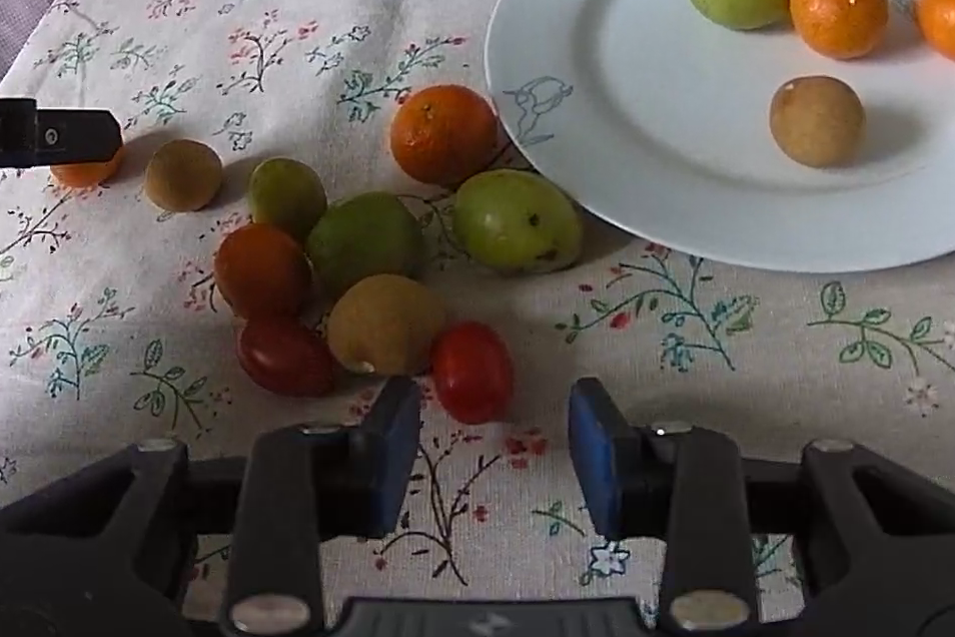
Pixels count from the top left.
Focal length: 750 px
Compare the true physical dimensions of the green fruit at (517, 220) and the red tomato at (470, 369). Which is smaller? red tomato
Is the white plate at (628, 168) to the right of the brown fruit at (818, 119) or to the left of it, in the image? left
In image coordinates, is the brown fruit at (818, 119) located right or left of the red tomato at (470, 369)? right
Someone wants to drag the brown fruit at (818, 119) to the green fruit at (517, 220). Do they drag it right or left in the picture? left
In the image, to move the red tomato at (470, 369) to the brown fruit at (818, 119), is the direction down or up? up
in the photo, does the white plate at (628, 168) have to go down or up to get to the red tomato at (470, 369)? down
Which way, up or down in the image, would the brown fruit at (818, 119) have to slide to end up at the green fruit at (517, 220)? down
